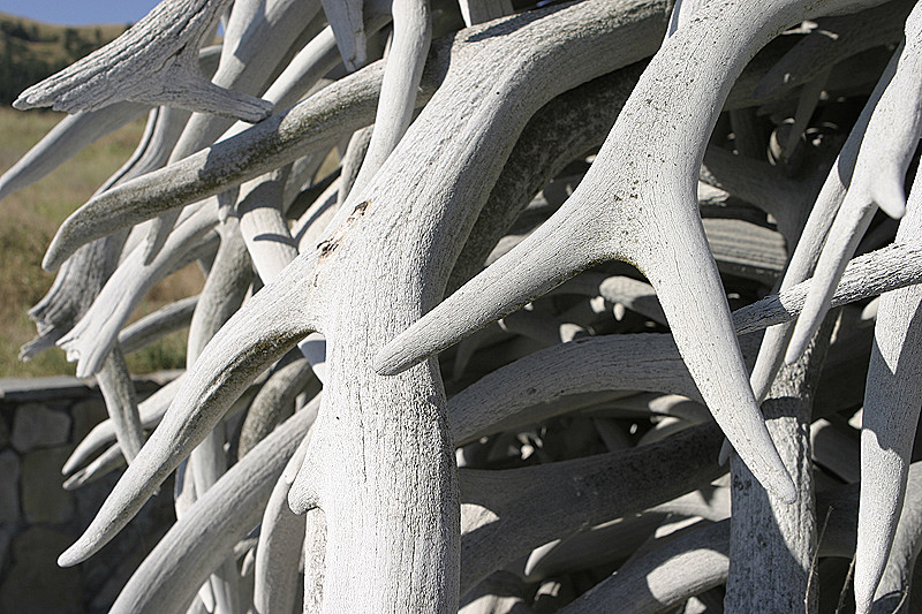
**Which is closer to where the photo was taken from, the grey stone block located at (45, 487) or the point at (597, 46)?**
point at (597, 46)

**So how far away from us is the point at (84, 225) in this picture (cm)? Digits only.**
207

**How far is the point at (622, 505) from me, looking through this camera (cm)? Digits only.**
215

